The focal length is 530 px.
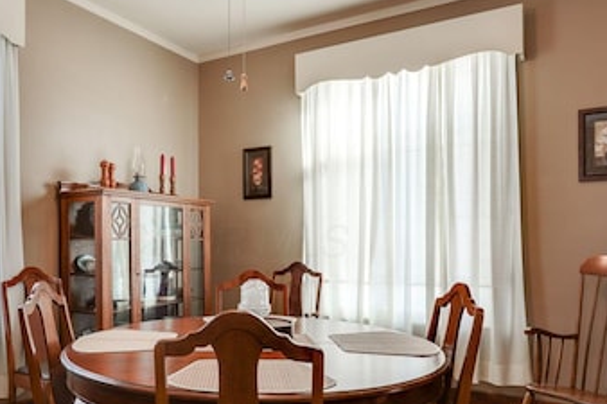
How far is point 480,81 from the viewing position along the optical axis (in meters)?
3.62

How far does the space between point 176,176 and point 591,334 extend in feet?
10.3

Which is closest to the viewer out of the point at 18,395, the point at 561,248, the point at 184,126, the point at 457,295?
the point at 457,295

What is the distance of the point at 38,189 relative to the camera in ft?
10.5

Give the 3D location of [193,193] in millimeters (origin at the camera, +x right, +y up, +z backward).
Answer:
(-1000, 73, -4648)

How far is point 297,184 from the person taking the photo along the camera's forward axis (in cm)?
430

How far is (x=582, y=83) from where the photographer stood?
348 centimetres

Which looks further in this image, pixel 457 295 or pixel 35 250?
pixel 35 250

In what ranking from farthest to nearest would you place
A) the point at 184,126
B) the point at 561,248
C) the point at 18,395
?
the point at 184,126, the point at 561,248, the point at 18,395

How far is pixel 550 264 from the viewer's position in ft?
11.4

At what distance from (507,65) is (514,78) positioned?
9cm

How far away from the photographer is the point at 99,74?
146 inches

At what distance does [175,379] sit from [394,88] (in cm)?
287

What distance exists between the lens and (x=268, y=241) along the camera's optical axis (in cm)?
438

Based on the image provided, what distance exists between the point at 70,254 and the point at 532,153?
119 inches

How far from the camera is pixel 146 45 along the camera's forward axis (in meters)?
4.17

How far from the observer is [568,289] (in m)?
3.44

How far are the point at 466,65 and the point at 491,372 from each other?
1.96m

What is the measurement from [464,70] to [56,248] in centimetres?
290

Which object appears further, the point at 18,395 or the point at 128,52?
the point at 128,52

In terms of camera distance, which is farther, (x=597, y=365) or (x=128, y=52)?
(x=128, y=52)

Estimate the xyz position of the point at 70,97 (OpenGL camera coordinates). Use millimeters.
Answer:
(-1577, 700, -3458)

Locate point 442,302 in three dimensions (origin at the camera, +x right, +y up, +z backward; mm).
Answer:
(579, -437, -2344)
